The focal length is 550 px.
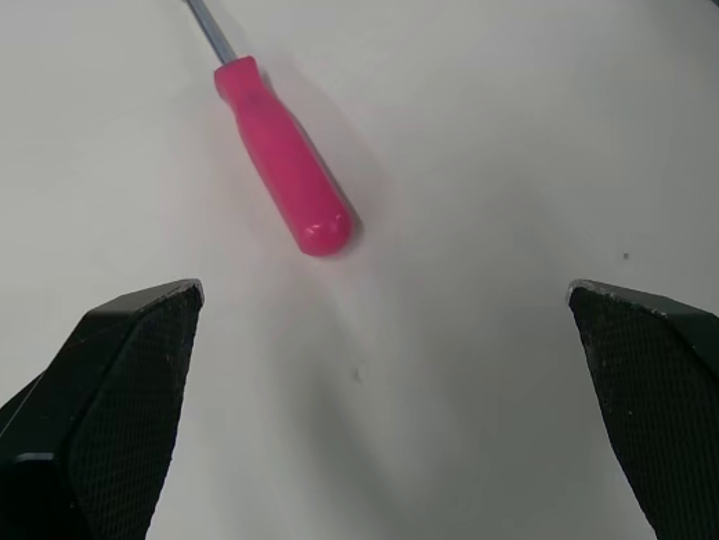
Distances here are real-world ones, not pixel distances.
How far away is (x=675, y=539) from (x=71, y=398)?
77 mm

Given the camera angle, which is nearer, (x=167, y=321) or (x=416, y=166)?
(x=167, y=321)

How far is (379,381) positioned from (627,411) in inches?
3.83

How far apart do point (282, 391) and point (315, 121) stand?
105 mm

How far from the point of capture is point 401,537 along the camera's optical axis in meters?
0.154

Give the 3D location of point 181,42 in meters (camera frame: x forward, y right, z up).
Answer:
(0.224, -0.075, 0.097)

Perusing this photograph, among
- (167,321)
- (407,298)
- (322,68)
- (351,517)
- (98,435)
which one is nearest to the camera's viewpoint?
(98,435)

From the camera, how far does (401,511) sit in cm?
15.7

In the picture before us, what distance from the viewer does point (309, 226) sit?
18.0 cm

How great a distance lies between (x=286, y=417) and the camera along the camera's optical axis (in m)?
0.167

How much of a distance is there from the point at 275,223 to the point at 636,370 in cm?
13.7

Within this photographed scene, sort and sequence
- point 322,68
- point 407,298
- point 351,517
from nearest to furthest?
point 351,517 < point 407,298 < point 322,68

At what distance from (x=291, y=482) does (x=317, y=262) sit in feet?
0.238

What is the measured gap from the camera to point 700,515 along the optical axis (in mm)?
68

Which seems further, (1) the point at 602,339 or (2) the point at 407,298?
(2) the point at 407,298

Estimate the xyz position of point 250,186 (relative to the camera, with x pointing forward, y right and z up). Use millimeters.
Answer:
(200, -40, 31)

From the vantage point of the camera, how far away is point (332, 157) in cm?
20.7

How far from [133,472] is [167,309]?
0.080 feet

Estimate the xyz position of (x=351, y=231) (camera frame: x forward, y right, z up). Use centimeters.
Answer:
(19.6, -0.3, 1.4)

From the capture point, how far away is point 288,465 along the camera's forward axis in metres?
0.159

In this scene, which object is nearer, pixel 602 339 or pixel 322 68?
pixel 602 339

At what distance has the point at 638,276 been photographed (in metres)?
0.183

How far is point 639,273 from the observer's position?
183 mm
